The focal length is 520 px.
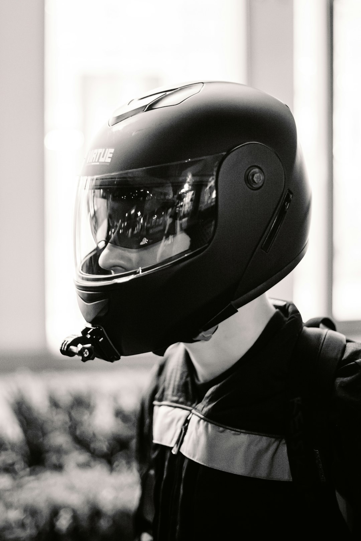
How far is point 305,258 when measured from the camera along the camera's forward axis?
9.04 ft

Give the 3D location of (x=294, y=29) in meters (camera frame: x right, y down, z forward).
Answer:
(0.57, -1.21, 2.61)

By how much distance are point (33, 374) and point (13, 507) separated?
821 millimetres

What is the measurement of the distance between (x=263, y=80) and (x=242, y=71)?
0.12 m

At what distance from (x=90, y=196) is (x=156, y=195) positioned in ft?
0.35

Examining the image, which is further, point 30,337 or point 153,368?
point 30,337

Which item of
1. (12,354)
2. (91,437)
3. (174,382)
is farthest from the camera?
(12,354)

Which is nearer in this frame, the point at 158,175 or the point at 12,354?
the point at 158,175

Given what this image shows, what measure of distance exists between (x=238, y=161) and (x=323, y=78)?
7.44 ft

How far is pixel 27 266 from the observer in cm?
241

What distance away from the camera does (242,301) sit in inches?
27.7

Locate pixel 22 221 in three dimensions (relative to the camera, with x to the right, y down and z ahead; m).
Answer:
(-0.72, -0.23, 2.38)

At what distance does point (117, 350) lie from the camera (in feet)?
2.35

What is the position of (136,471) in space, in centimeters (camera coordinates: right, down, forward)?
(-14, 64, 165)

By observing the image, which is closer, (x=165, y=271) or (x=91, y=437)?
(x=165, y=271)

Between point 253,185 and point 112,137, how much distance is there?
21 centimetres

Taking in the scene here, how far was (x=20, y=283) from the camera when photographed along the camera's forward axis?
2.41 m

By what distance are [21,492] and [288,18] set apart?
2.40 meters

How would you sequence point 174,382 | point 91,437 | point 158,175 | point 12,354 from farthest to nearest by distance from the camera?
point 12,354
point 91,437
point 174,382
point 158,175

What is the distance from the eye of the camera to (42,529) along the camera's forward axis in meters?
1.45

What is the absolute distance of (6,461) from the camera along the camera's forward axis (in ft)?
5.49

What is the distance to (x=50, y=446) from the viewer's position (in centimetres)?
173

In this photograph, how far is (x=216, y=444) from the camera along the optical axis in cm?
69
